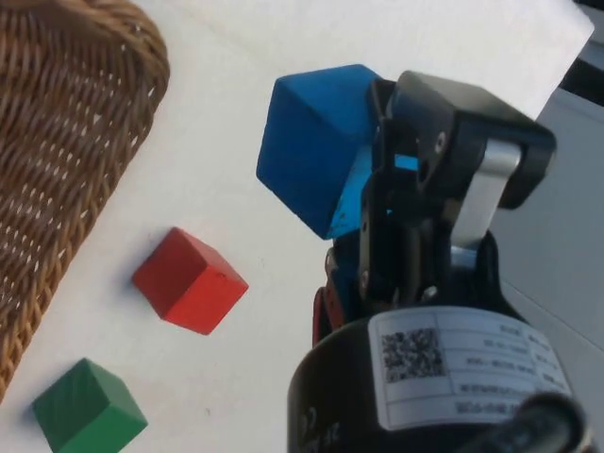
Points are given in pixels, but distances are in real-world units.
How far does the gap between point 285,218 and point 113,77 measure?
222 mm

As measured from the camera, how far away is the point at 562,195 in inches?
49.14

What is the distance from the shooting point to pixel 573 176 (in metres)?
1.24

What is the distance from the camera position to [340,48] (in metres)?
0.41

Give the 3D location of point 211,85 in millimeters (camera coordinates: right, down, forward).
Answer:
(-58, -95, 362)

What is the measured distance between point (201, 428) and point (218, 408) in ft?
0.09

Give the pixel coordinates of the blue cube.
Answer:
(316, 145)

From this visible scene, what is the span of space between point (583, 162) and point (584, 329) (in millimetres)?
353

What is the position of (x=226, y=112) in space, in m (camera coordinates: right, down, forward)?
(-0.051, -0.082, 0.380)

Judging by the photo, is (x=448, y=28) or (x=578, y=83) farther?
(x=578, y=83)

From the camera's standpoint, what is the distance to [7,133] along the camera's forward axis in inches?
11.45

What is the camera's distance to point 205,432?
579 mm

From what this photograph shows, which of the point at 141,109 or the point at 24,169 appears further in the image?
the point at 24,169

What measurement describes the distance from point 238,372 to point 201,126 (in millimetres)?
274

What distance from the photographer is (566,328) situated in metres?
1.24

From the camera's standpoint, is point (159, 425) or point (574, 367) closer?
point (159, 425)

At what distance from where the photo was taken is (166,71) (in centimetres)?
27.0

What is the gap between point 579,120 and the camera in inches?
49.06
